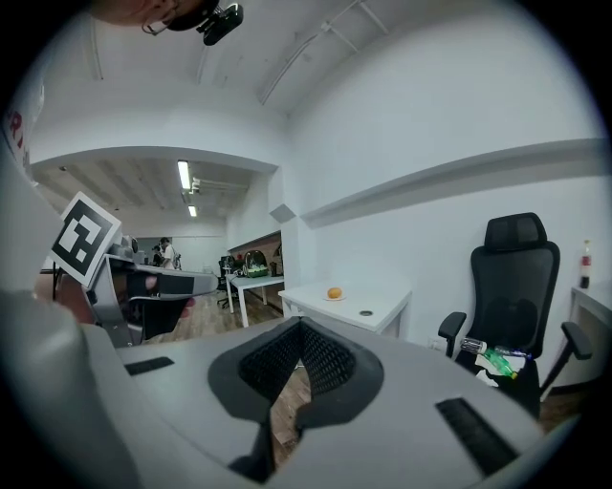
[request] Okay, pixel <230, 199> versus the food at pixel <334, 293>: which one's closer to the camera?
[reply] The food at pixel <334, 293>
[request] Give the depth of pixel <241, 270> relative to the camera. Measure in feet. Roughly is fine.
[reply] ~7 ft
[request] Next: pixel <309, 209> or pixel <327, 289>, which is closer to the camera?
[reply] Pixel <327, 289>
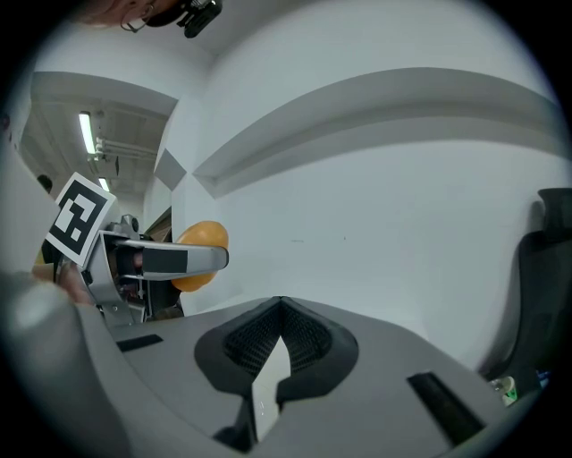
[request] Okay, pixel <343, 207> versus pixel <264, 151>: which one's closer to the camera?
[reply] Pixel <343, 207>
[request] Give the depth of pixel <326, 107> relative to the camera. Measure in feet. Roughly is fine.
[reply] ~1 ft
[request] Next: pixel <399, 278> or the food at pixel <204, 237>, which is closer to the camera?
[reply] The food at pixel <204, 237>
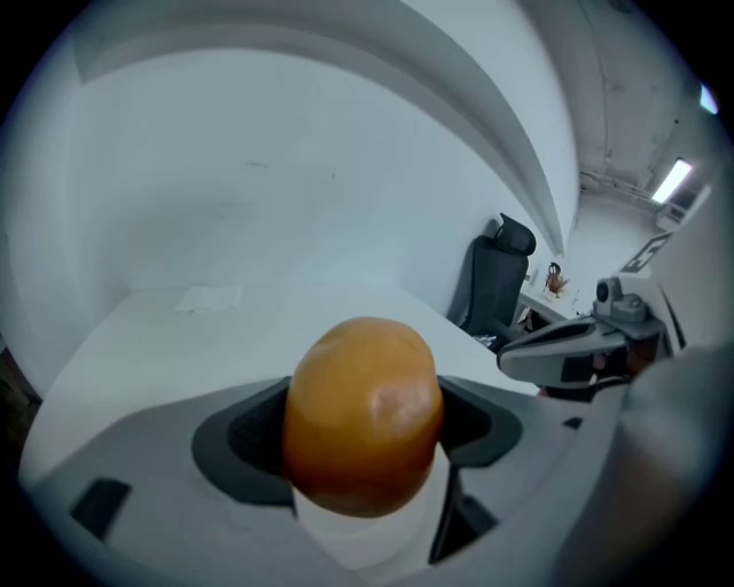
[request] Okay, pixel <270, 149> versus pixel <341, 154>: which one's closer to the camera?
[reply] Pixel <270, 149>
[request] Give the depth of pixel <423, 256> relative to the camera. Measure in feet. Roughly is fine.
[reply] ~2 ft
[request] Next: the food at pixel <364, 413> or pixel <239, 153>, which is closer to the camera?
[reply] The food at pixel <364, 413>
